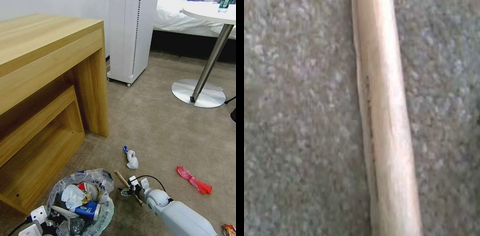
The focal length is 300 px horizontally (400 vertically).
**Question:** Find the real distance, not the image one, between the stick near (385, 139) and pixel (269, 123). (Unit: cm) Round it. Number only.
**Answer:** 5

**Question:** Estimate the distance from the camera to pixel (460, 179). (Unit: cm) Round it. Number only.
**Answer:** 13

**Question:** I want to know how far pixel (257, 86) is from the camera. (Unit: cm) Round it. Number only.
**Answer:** 13

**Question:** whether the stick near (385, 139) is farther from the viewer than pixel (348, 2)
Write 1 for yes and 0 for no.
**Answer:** 0

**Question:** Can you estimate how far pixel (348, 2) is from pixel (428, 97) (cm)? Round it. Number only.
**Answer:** 5

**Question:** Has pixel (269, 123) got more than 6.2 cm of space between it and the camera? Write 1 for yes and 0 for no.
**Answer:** 1

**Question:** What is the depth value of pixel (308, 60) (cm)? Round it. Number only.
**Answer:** 13

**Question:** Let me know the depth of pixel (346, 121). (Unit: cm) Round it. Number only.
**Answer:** 13

